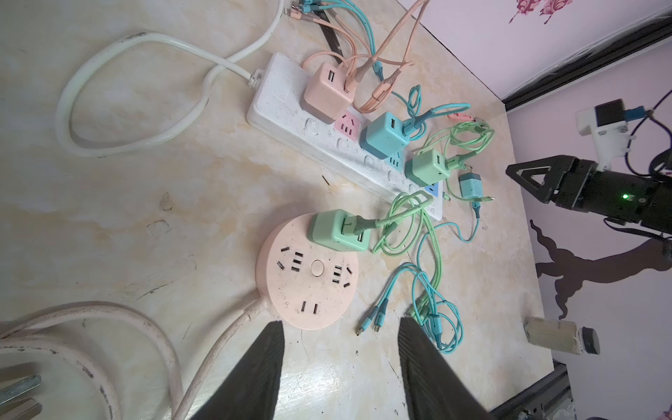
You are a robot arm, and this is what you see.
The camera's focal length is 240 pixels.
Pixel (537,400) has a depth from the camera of 0.471 meters.
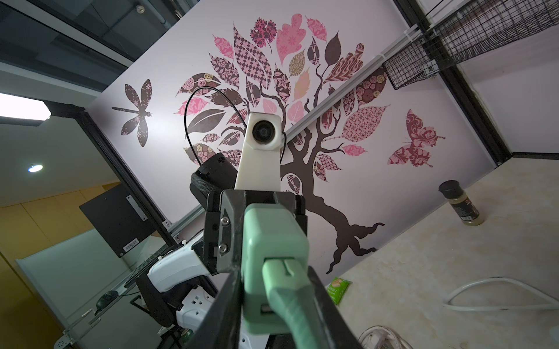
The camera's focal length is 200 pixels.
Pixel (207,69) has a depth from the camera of 0.628 meters.
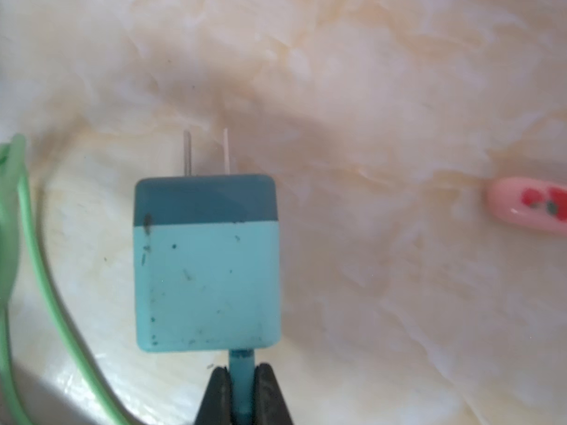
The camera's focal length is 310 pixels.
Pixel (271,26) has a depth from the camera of 0.118 meters.
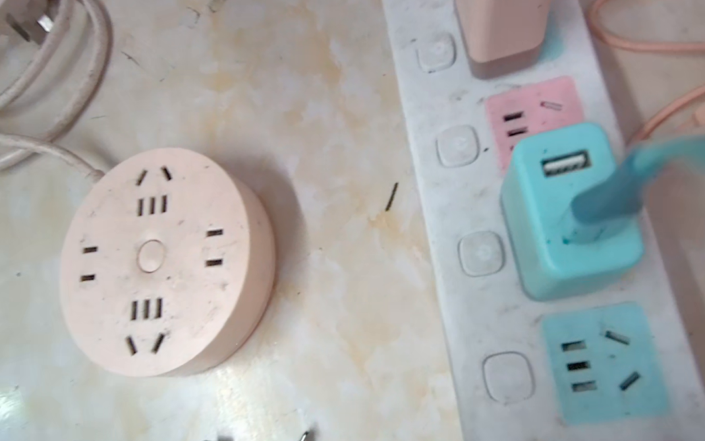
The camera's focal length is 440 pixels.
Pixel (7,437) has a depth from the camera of 0.230 meters.
